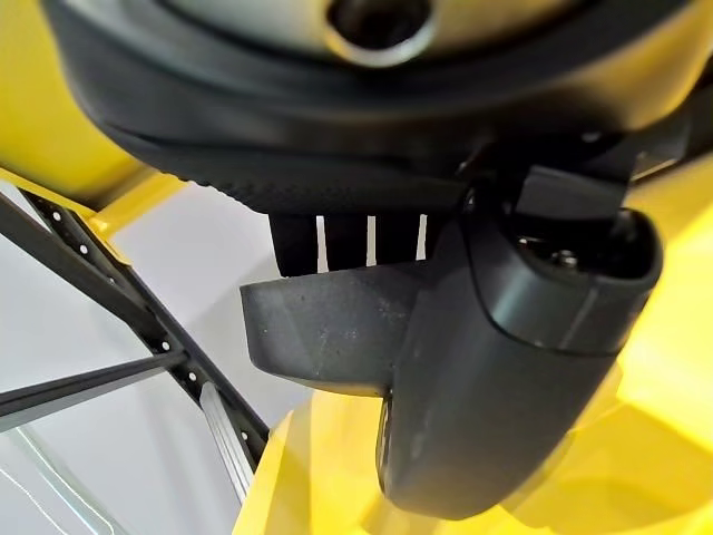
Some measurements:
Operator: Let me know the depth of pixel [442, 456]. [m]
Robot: 0.074 metres, roughly.
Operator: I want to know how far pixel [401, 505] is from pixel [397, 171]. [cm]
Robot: ~8.2 centimetres
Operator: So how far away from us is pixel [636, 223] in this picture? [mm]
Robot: The camera is 62 millimetres from pixel [636, 223].
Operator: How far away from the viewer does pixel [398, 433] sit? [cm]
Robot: It's roughly 8.0 centimetres from the lens.
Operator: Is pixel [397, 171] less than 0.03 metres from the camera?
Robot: No
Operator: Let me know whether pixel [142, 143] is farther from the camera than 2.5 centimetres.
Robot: Yes
